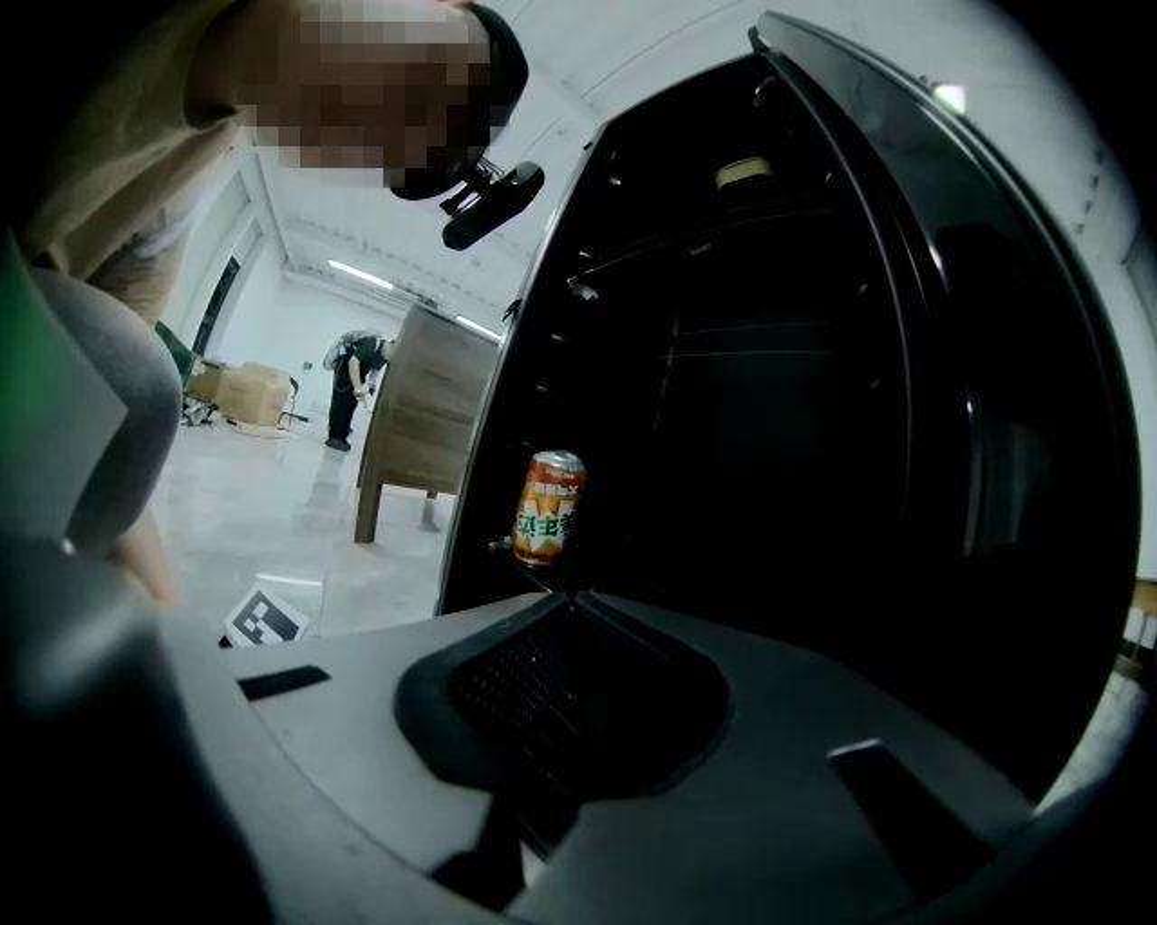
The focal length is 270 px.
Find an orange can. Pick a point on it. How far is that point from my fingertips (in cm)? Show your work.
Where the fingertips would meet: pixel (563, 585), depth ≈ 10.7 cm
Orange can: pixel (552, 508), depth ≈ 26.3 cm
Ahead = object depth - fingertip depth = 26.3 - 10.7 = 15.6 cm
Right of the fingertips ≈ -2.0 cm
Down from the fingertips ≈ -0.2 cm
Straight-line distance = √(ahead² + right² + down²) = √(15.6² + (-2.0)² + (-0.2)²) = 15.7 cm
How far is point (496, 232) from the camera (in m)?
2.793
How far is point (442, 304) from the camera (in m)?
4.672
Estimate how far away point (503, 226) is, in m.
2.689
